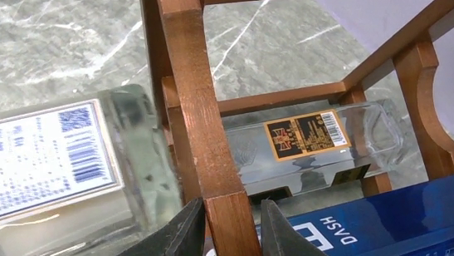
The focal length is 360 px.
[INFO] fingertip distance (the bottle at (305,152)): 18.9 centimetres
